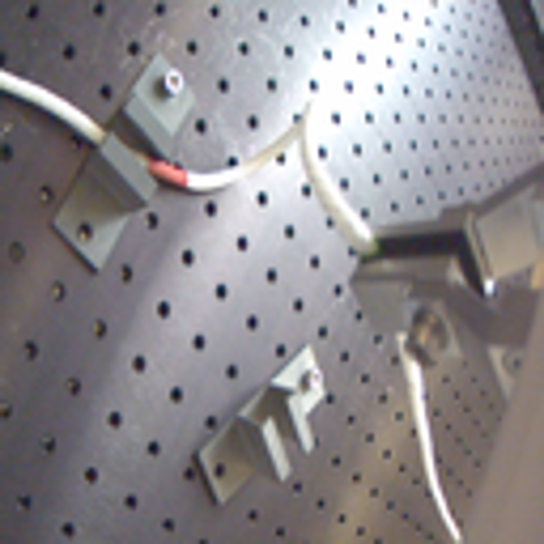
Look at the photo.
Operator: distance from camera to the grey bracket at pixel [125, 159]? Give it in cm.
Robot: Estimated at 18.7 cm.
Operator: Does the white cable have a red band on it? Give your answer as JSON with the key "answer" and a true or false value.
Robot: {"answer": true}
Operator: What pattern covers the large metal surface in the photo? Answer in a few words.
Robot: Rows of small round holes
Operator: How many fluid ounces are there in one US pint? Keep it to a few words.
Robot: 16 fluid ounces
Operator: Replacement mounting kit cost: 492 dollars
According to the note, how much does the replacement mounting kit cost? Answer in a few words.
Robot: 492 dollars
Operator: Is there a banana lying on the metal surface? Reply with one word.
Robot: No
